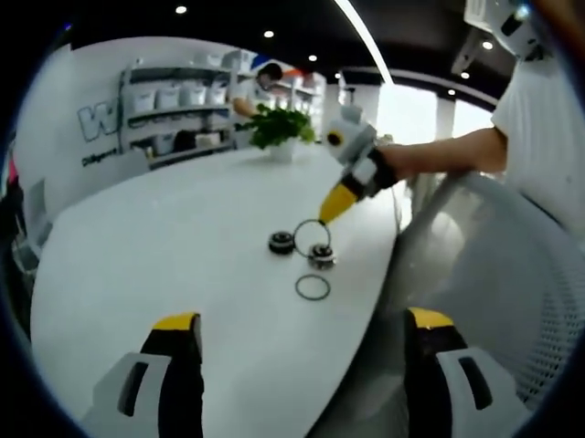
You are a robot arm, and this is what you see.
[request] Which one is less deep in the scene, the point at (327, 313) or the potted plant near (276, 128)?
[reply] point at (327, 313)
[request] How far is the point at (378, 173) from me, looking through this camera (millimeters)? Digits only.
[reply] 254
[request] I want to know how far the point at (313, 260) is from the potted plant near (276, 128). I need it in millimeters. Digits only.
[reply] 752
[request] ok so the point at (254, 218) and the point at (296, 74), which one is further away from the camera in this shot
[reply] point at (296, 74)
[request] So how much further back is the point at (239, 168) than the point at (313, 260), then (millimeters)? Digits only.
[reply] 540
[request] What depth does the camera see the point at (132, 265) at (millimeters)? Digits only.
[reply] 232
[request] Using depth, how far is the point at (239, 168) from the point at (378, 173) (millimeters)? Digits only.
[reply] 690
